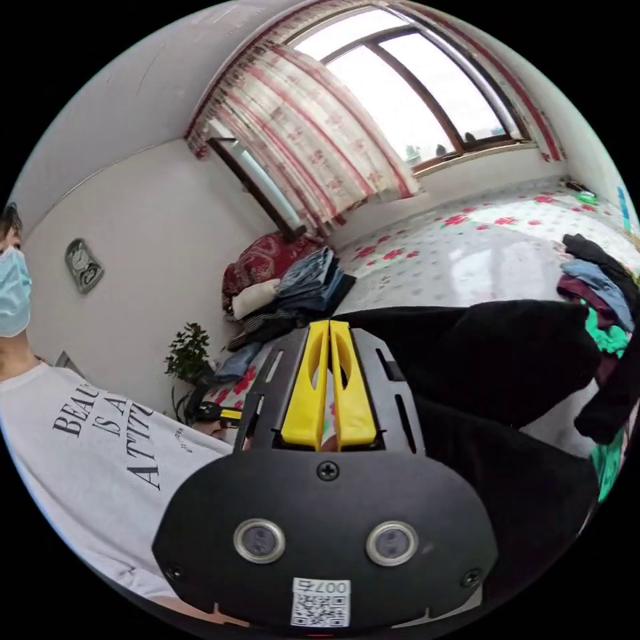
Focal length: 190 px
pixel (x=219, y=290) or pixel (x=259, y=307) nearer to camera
pixel (x=259, y=307)
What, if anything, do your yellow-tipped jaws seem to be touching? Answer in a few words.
Possibly the black fabric
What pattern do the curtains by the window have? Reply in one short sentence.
They have red and cream vertical stripes with a floral print.
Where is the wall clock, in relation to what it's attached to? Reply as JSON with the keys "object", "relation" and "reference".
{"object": "clock", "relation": "on", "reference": "wall"}
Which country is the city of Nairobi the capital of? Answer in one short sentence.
Nairobi is the capital of Kenya.
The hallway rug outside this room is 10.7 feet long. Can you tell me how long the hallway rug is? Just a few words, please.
10.7 feet
